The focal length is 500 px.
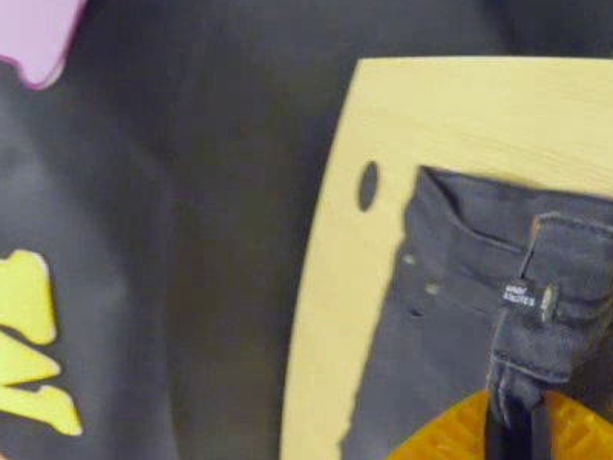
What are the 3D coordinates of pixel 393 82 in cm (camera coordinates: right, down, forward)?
(8.0, -16.7, 47.1)

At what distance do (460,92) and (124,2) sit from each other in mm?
437

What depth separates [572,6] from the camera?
63.7 centimetres

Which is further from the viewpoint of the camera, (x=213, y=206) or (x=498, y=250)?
(x=213, y=206)

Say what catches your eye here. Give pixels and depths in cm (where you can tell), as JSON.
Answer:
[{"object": "waist", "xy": [560, 278]}, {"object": "jeans", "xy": [478, 299], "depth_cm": 25.7}]

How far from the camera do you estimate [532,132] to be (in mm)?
250

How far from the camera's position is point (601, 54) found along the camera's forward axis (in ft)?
2.27

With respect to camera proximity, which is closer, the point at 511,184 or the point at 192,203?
the point at 511,184

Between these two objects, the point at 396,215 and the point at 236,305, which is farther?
the point at 236,305

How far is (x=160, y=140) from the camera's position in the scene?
1.929ft

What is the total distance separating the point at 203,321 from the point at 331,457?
26.7 centimetres

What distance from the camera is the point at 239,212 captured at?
0.64 metres

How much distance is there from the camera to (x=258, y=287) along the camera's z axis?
0.69 metres

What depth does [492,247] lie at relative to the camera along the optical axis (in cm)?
24.9

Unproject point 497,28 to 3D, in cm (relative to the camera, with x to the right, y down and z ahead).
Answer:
(24.9, -32.3, 60.1)

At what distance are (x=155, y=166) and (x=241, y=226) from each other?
0.466 feet

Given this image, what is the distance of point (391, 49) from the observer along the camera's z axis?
60.2 cm

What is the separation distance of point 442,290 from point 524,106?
0.14 m
